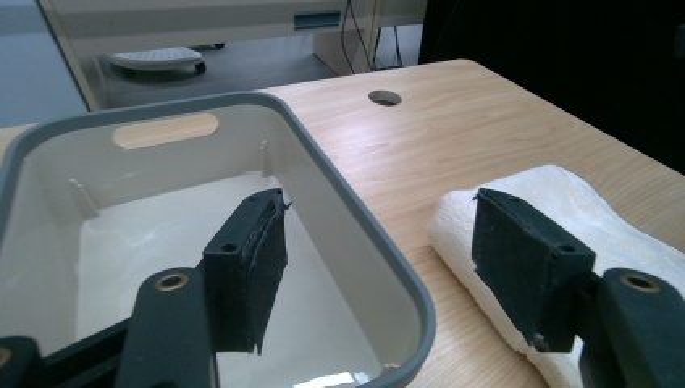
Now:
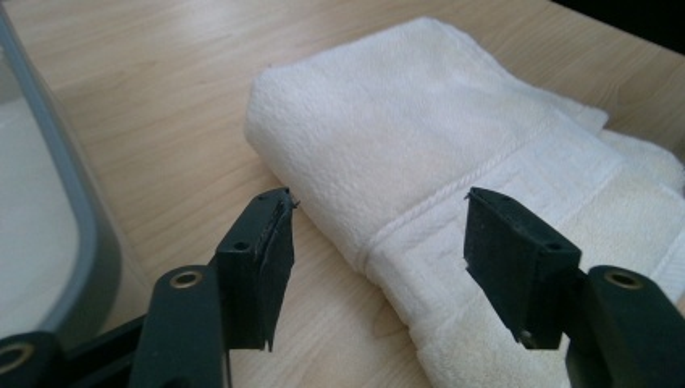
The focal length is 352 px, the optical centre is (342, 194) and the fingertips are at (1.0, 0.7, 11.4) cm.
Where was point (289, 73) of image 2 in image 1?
[469, 196]
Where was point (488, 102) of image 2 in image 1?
[610, 241]
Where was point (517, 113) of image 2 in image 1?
[635, 254]
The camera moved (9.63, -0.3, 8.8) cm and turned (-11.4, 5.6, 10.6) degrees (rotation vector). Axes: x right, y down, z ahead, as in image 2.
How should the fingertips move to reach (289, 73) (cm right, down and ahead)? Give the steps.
Same point in image 1: (469, 196)
Lens distortion: small
Corrected for the turn = (469, 196) rotated by (11.4, -5.6, -10.6) degrees = (426, 106)
Shift in x = 426 − 289 = 137 px
Pixels from centre = 426 − 342 = 84 px
Depth = (focal length × move right − pixels from centre × move ahead) / shift = (352 × 9.63 − 84 × 8.8) / 137 = (3389.76 − 739.2) / 137 = 2650.56 / 137 = 19.3 cm
Right of the camera = (x − centre x) × depth / focal length = (289 − 342) × 19.3 / 352 = -2.9 cm
Down from the camera = (y − centre y) × depth / focal length = (73 − 194) × 19.3 / 352 = -6.6 cm
Offset = (right, down, depth) − fingertips = (-2.9, -6.6, 19.3) − (1.0, 0.7, 11.4) = (-3.9, -7.3, 7.9) cm
Would the fingertips close on that exact spot? no
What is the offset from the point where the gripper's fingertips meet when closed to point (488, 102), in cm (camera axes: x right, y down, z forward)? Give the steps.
Same point in image 1: (610, 241)
Lens distortion: small
Corrected for the turn = (610, 241) rotated by (11.4, -5.6, -10.6) degrees = (558, 126)
Shift in x = 558 − 488 = 70 px
Pixels from centre = 558 − 342 = 216 px
Depth = (focal length × move right − pixels from centre × move ahead) / shift = (352 × 9.63 − 216 × 8.8) / 70 = (3389.76 − 1900.8) / 70 = 1488.96 / 70 = 21.3 cm
Right of the camera = (x − centre x) × depth / focal length = (488 − 342) × 21.3 / 352 = 8.8 cm
Down from the camera = (y − centre y) × depth / focal length = (102 − 194) × 21.3 / 352 = -5.6 cm
Offset = (right, down, depth) − fingertips = (8.8, -5.6, 21.3) − (1.0, 0.7, 11.4) = (7.8, -6.3, 9.9) cm
Would the fingertips close on that exact spot? no
